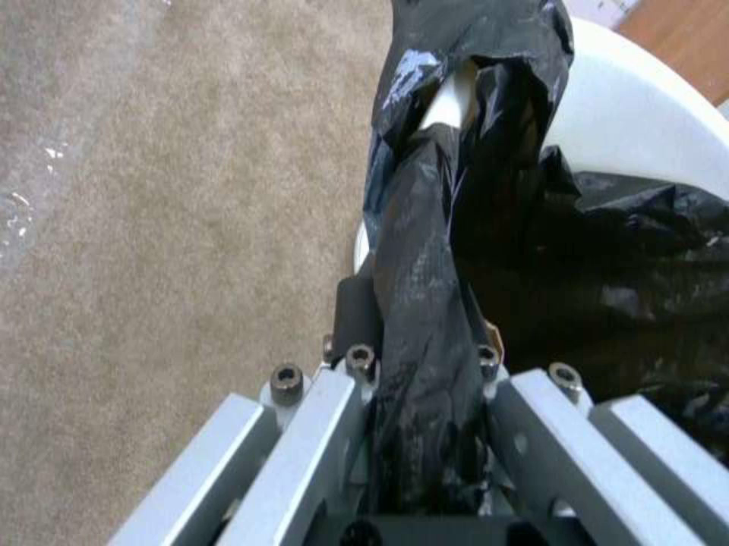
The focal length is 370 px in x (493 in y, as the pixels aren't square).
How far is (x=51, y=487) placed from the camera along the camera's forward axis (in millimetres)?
351

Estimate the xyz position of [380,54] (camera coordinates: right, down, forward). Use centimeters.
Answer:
(3.2, -32.8, 74.7)

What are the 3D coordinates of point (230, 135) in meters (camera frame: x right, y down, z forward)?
(-0.198, -0.151, 0.547)

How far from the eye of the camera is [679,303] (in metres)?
0.185

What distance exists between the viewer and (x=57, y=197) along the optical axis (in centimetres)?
42.6

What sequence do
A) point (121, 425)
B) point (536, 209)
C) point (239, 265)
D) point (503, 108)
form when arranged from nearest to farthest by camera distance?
point (503, 108) < point (536, 209) < point (121, 425) < point (239, 265)

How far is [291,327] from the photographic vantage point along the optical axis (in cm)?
50.1

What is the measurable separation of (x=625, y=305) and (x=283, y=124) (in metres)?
0.518

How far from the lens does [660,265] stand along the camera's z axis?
18.7 cm

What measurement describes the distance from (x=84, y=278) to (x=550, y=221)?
1.538 feet

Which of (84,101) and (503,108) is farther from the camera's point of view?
(84,101)

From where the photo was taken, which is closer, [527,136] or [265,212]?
[527,136]

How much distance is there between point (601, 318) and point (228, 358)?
1.300ft

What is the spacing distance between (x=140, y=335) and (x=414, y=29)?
430mm

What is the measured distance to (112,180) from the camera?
1.504 feet

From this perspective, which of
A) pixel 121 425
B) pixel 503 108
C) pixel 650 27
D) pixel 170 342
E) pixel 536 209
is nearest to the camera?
pixel 503 108

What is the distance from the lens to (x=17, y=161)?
418 millimetres

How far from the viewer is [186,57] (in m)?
0.556

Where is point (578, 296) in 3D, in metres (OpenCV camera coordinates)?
(0.114, 0.010, 0.198)

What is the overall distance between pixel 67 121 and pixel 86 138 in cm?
2.6

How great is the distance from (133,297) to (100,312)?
0.110ft

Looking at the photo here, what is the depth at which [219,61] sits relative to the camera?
22.81 inches

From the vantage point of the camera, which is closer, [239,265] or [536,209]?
[536,209]
